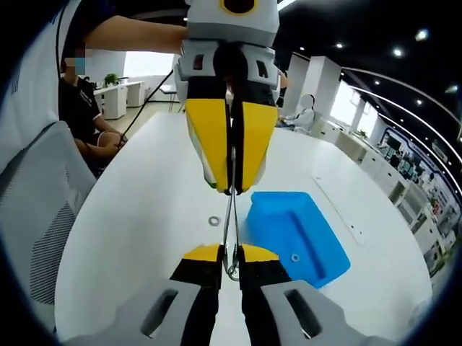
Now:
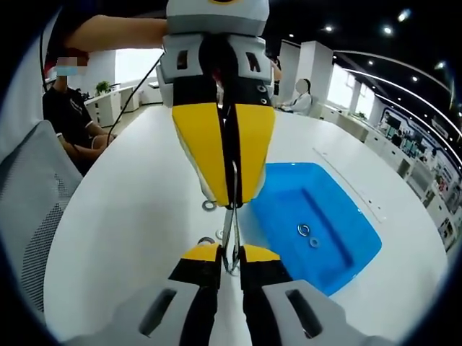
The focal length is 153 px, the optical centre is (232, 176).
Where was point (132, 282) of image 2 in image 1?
[149, 278]
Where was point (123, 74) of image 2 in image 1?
[132, 69]
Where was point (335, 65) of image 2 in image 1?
[341, 82]
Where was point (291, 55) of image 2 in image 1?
[299, 67]
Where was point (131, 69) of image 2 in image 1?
[142, 66]
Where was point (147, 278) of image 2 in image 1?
[162, 276]
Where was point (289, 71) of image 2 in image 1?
[296, 83]
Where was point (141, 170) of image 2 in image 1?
[153, 181]
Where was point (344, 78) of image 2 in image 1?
[349, 95]
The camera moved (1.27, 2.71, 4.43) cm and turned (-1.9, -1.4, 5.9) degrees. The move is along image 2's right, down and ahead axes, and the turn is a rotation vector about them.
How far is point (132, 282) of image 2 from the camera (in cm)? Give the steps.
Same point in image 1: (149, 278)
Lens distortion: too large to triangulate
Depth ≈ 9.8 cm
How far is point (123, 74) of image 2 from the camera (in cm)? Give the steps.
Same point in image 1: (132, 69)
Lens distortion: too large to triangulate
Depth ≈ 274.2 cm
